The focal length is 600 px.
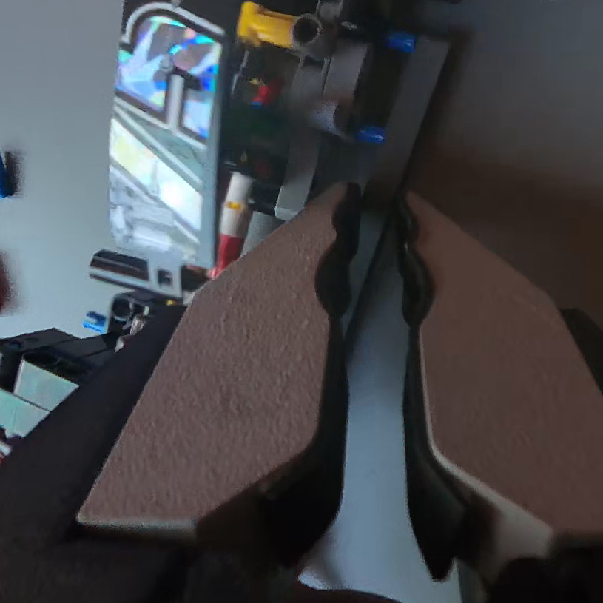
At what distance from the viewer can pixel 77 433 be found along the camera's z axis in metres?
0.081

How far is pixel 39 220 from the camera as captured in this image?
0.203 meters

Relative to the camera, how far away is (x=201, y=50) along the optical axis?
112 mm

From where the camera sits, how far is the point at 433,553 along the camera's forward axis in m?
0.153

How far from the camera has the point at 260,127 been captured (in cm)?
13.6
